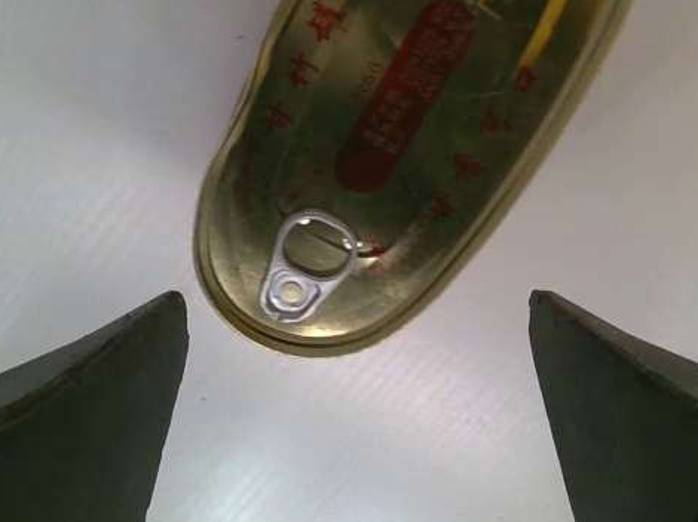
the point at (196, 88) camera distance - 17 centimeters
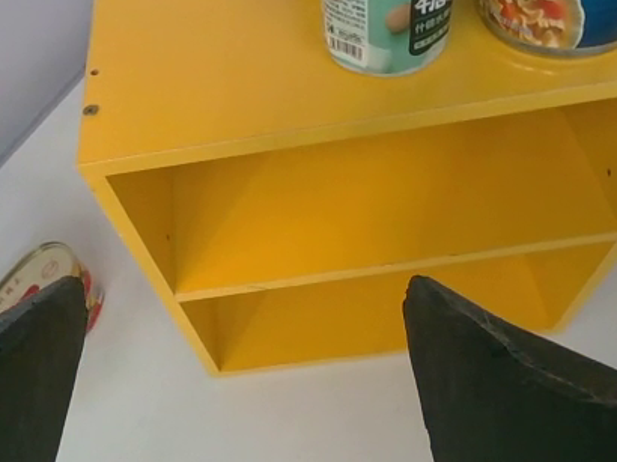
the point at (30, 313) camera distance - 11 centimeters
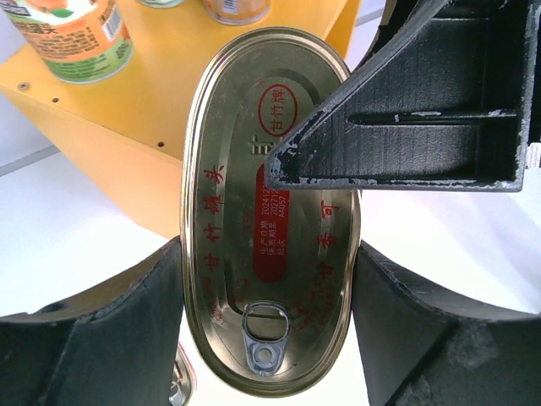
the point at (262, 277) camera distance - 14 centimeters
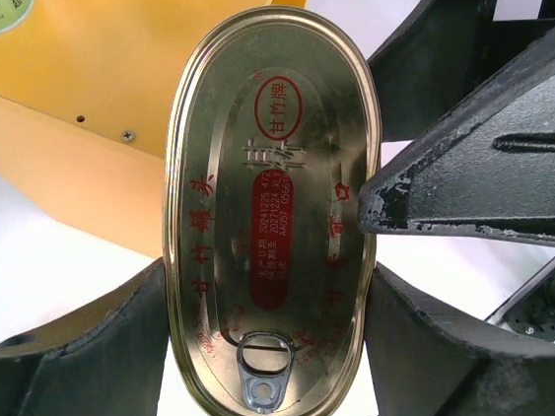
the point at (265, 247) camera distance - 13 centimeters
